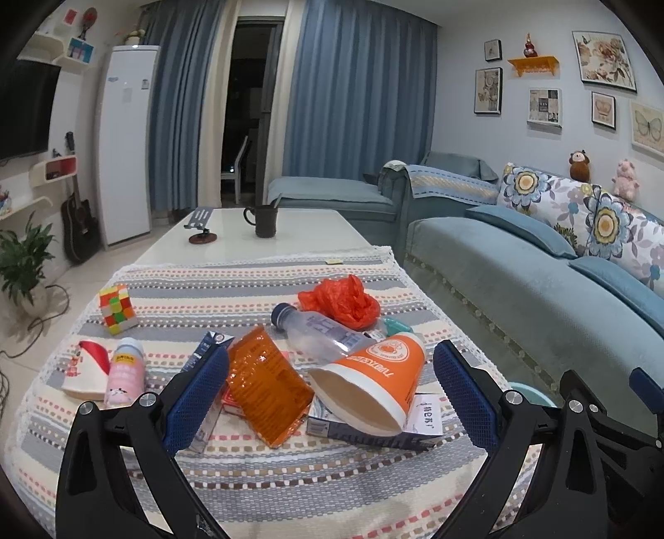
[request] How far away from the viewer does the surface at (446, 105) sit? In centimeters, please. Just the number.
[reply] 198.0
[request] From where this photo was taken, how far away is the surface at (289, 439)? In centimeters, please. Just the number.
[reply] 21.6
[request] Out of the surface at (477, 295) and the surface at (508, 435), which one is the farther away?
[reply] surface at (477, 295)
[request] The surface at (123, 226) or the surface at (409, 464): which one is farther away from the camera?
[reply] surface at (123, 226)
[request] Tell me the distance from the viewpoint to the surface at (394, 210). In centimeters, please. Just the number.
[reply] 142.5
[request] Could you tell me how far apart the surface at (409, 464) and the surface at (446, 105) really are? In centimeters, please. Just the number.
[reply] 282.4
